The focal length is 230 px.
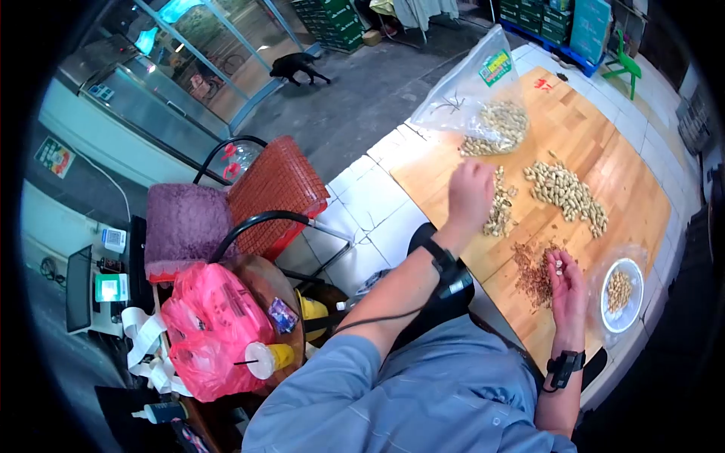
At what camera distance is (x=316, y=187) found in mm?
863

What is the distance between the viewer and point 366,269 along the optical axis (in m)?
1.226

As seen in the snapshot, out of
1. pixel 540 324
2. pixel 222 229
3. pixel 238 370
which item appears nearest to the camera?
pixel 540 324

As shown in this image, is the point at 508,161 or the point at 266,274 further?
the point at 266,274

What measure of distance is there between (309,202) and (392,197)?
1.745ft

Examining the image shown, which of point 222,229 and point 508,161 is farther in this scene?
point 222,229

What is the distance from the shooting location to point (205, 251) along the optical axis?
0.736 meters

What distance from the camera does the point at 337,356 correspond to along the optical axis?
25.8cm

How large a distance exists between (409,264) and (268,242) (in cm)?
68.7

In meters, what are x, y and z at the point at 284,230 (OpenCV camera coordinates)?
(-0.354, 0.023, 0.850)

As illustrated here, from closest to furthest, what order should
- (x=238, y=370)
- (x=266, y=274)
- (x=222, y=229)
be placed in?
(x=238, y=370) → (x=266, y=274) → (x=222, y=229)

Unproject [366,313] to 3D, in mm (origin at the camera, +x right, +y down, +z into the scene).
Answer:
(-15, 140, 348)

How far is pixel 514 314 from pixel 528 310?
38 mm

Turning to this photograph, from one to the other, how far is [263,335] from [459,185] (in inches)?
24.64

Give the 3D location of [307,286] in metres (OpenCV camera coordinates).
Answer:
(-0.390, 0.354, 1.255)

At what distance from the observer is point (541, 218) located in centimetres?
48.0

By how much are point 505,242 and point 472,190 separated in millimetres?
208

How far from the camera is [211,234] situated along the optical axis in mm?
808

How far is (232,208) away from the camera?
3.368 ft

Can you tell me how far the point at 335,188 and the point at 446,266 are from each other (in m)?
1.131

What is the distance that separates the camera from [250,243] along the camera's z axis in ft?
2.961

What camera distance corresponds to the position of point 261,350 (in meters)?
0.474
